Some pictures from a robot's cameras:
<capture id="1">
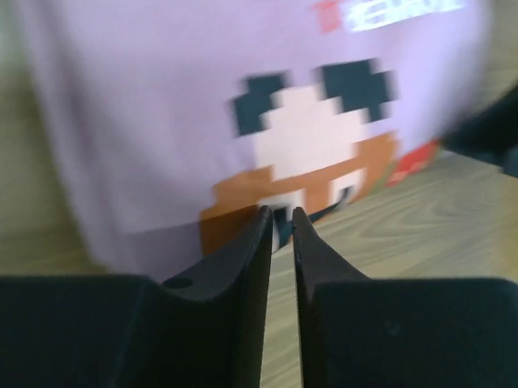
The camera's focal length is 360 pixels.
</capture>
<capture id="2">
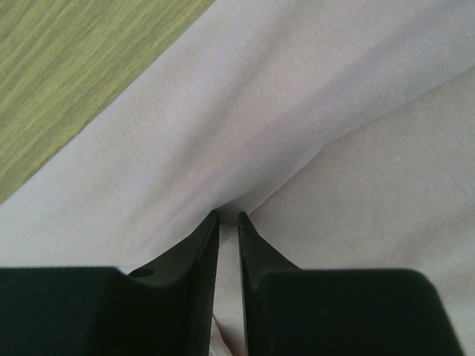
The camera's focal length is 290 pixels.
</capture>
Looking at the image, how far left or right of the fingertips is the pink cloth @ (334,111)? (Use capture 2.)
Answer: The lateral move that lines the hand up with the pink cloth @ (334,111) is 1.9 inches to the right.
